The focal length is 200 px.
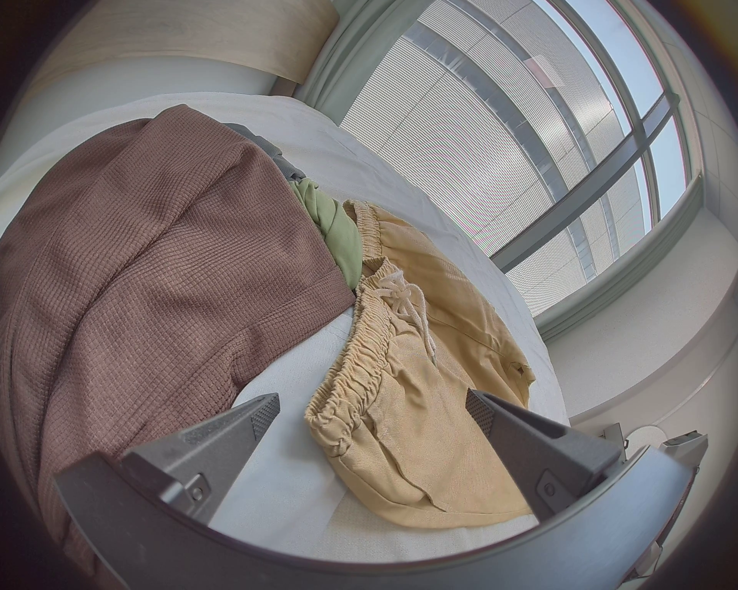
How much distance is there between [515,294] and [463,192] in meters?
0.716

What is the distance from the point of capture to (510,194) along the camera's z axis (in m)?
0.989

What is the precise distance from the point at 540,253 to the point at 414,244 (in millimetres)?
1479

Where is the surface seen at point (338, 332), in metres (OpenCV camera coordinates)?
(-0.020, 0.025, 0.133)

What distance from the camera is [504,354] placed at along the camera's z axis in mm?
270

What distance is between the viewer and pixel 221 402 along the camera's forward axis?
0.064 meters

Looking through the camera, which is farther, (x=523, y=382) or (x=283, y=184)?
(x=523, y=382)

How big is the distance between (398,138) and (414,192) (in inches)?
15.78

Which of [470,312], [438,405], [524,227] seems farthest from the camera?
[524,227]

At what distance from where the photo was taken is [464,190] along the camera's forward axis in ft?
3.332

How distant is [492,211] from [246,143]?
1.370 meters

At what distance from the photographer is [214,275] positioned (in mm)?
89

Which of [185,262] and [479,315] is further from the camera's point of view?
[479,315]

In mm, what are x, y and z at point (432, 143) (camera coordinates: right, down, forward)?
(335, -793, 854)

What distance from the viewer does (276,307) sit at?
4.12 inches

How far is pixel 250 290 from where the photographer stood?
99 millimetres

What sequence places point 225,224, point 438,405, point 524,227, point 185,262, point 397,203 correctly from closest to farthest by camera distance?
1. point 185,262
2. point 225,224
3. point 438,405
4. point 397,203
5. point 524,227

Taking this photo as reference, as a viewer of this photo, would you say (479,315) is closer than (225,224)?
No

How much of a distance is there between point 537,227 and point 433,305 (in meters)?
1.420

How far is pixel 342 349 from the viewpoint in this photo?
4.95 inches

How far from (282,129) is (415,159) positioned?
0.816 metres

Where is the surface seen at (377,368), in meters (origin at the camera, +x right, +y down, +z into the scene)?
(0.005, 0.046, 0.121)

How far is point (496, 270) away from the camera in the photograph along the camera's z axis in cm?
102.7
